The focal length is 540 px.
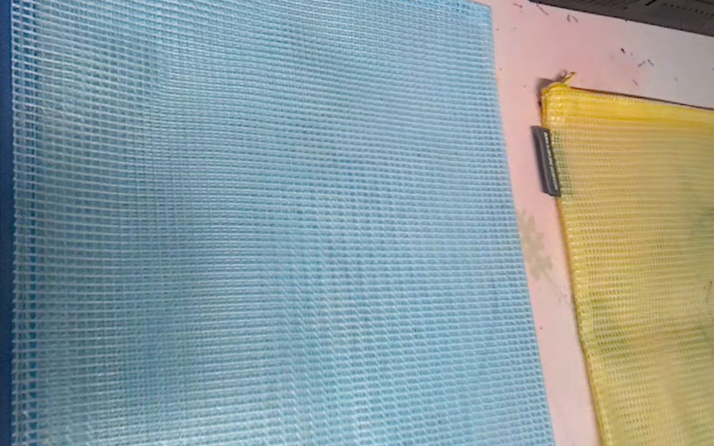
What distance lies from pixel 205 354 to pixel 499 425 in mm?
137

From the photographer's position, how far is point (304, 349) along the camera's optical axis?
206mm

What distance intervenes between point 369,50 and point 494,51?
8.1cm

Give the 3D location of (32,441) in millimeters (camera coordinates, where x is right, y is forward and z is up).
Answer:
(-96, 146, -61)

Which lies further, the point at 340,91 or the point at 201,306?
the point at 340,91

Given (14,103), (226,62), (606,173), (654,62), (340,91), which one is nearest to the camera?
(14,103)

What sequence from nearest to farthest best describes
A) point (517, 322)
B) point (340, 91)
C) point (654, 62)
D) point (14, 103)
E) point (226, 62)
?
1. point (14, 103)
2. point (226, 62)
3. point (340, 91)
4. point (517, 322)
5. point (654, 62)

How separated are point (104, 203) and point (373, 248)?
0.111m

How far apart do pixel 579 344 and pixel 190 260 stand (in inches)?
7.90

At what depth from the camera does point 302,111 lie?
0.740 ft

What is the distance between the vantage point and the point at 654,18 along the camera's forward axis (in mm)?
384

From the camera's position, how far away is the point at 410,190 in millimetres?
251

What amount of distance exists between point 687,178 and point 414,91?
8.06 inches

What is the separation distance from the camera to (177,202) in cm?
18.7

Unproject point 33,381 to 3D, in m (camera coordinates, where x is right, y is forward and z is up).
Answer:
(-0.098, 0.149, -0.045)

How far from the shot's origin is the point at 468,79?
286 millimetres

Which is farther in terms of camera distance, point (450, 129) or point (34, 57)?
point (450, 129)

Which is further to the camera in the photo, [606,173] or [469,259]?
[606,173]

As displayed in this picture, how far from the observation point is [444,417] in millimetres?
237

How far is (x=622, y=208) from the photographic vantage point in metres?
0.332

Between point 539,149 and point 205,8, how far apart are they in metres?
0.187

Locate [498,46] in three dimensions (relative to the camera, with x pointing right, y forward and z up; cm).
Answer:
(7.2, 30.7, 8.8)

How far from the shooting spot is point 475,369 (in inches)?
9.90
